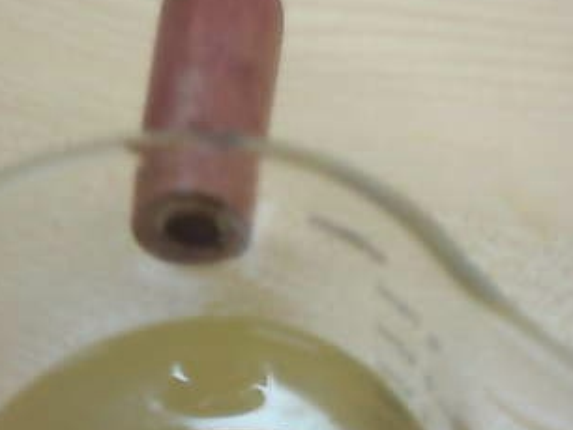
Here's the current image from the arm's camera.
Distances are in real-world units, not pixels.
Straight-line distance, pixel (14, 202) to pixel (171, 225): 2.7 inches.
The camera's distance to pixel (306, 109) comes out to 6.5 inches.
Of pixel (294, 157) and pixel (321, 49), the one with the larger depth is pixel (321, 49).
As the crow flies, pixel (294, 157) to pixel (538, 234) is 1.7 inches.
Straight-line distance, pixel (321, 49) to pixel (527, 346): 3.1 inches.
